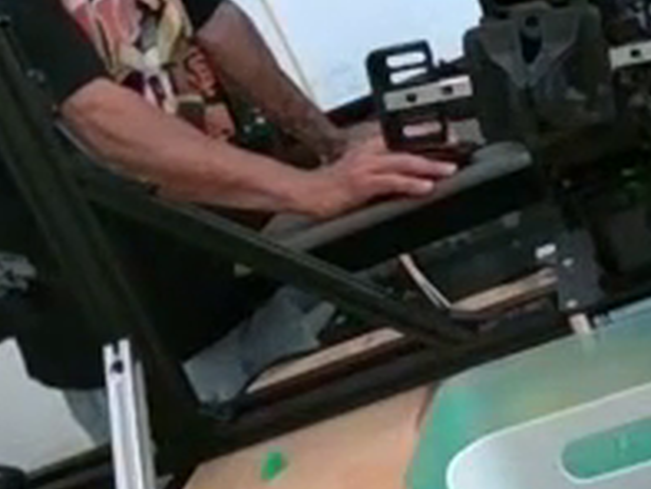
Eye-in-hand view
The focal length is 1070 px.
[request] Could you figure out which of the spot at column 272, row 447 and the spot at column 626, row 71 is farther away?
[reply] the spot at column 272, row 447
